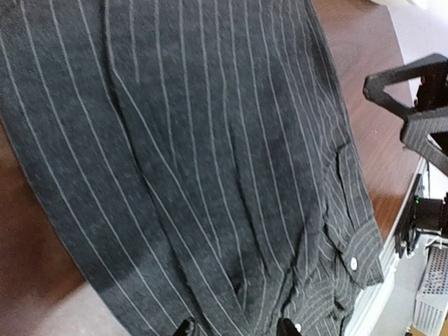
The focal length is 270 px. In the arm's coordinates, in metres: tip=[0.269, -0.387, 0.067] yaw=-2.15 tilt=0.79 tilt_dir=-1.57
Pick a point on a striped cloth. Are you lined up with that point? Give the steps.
Striped cloth: at (212, 151)
Going straight down, the gripper lands at: (178, 292)
Gap right in the image ~ 0.020 m
Gap up in the image ~ 0.073 m
Image right, in the arm's axes = (cos(yaw), sin(yaw)) = (cos(-2.15), sin(-2.15)) = (-0.547, -0.837)
Image up, in the arm's axes = (-sin(yaw), cos(yaw)) = (0.837, -0.547)
Move = gap right * image right + gap up * image up = 0.020 * (-0.547, -0.837) + 0.073 * (0.837, -0.547) = (0.050, -0.057) m
Target = tip + move = (0.269, -0.387) + (0.050, -0.057) = (0.319, -0.444) m
Length of the move = sqrt(0.050**2 + (-0.057)**2) = 0.076 m
Lined up (within 0.02 m)? 0.076 >= 0.02, so no
